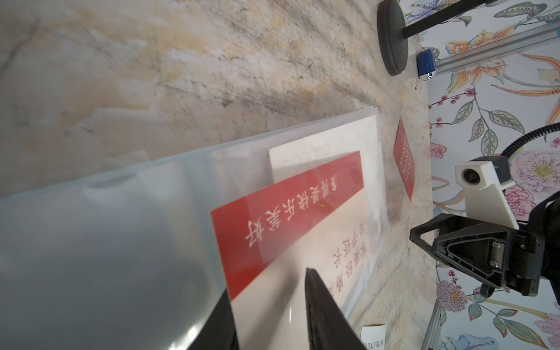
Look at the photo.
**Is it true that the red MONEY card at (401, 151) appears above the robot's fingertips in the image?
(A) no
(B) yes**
(B) yes

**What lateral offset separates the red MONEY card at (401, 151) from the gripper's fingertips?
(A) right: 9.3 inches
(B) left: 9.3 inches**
(A) right: 9.3 inches

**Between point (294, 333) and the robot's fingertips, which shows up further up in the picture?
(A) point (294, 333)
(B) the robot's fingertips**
(B) the robot's fingertips

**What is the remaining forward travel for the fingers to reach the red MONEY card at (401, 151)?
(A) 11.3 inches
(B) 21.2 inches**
(A) 11.3 inches

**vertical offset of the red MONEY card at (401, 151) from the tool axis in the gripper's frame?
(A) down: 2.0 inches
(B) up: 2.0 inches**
(A) down: 2.0 inches

